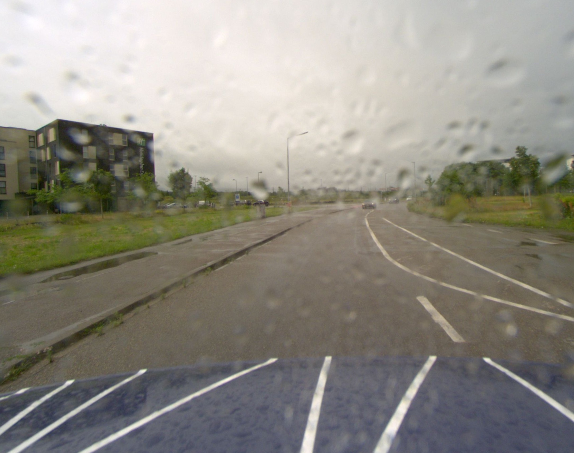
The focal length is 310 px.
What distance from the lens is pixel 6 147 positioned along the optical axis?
60493 millimetres

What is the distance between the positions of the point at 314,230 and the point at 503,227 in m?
10.2

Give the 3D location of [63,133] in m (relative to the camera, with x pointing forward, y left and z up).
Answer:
(57.44, 37.38, 16.13)

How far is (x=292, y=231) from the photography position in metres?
16.3

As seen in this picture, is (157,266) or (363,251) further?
(363,251)

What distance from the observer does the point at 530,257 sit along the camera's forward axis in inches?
314

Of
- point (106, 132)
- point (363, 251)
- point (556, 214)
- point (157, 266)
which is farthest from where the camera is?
point (106, 132)

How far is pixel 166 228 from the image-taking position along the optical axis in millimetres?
19110

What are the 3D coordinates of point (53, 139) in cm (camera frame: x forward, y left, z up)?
(5943, 4005, 1539)

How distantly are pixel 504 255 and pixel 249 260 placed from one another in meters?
7.41

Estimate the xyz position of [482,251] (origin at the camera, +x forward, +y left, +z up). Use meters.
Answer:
(9.22, -6.30, -0.81)

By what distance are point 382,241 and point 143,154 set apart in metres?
66.1

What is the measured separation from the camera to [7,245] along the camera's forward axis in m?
14.4

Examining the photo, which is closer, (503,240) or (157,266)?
(157,266)

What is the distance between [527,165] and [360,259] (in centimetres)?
2674

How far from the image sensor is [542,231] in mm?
13173

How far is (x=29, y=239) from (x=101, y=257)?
353 inches

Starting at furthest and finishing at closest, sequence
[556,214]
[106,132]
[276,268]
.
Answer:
[106,132] > [556,214] > [276,268]

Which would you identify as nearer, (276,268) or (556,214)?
(276,268)

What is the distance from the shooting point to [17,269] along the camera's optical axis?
332 inches

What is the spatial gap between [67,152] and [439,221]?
204 ft

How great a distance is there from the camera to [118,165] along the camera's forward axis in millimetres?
63883

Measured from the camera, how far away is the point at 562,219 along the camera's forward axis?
13096mm
